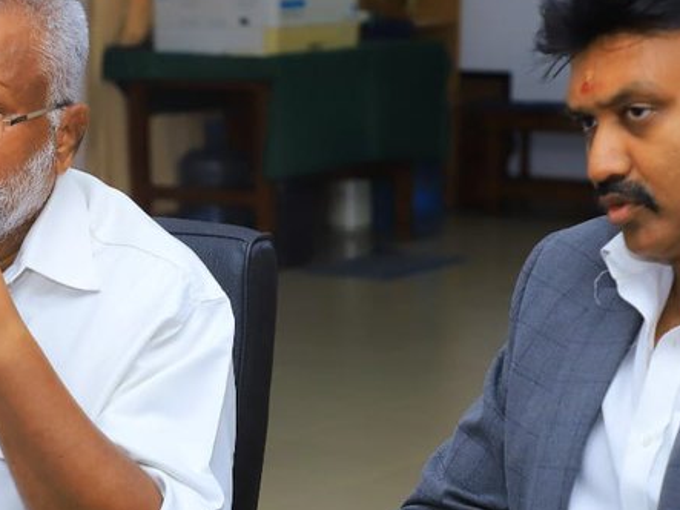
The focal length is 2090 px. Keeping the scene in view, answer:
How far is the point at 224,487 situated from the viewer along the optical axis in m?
1.99

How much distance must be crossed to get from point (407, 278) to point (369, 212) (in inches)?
42.9

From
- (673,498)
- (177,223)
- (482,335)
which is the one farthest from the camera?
(482,335)

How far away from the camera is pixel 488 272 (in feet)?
26.5

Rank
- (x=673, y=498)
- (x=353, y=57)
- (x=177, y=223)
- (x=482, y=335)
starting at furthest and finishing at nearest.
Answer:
(x=353, y=57)
(x=482, y=335)
(x=177, y=223)
(x=673, y=498)

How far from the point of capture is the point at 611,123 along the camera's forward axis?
181cm

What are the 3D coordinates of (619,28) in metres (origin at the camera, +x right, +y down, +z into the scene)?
(0.24, -0.19, 1.80)

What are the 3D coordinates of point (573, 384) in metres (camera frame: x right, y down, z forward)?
(0.21, 0.12, 1.87)

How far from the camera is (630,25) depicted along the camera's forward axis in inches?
70.7

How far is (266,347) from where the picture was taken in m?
2.14

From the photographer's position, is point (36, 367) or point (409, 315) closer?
point (36, 367)

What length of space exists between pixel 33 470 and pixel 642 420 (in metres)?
0.54

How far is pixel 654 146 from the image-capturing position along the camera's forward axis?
1.79 m

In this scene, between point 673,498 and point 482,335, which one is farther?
point 482,335

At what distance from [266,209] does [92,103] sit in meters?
0.77

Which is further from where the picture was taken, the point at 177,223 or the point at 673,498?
the point at 177,223

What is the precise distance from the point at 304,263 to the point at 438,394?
2.54 meters

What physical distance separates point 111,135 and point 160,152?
0.80 ft

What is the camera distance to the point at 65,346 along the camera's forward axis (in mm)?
2039

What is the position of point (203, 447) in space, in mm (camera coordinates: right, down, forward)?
(-128, 181, 1954)

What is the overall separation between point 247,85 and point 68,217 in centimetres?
589

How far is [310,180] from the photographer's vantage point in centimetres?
878

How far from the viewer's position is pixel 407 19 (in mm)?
9532
